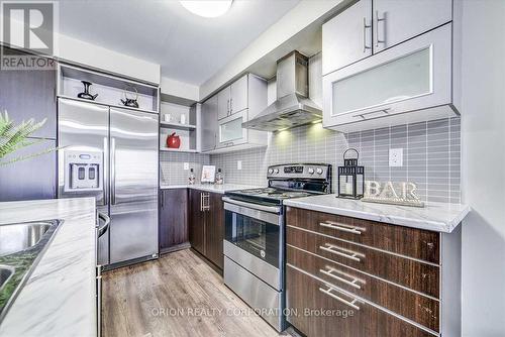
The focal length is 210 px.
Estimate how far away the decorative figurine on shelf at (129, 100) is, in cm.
263.3
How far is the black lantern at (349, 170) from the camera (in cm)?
160.4
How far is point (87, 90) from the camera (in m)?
2.371
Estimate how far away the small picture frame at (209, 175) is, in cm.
340.3
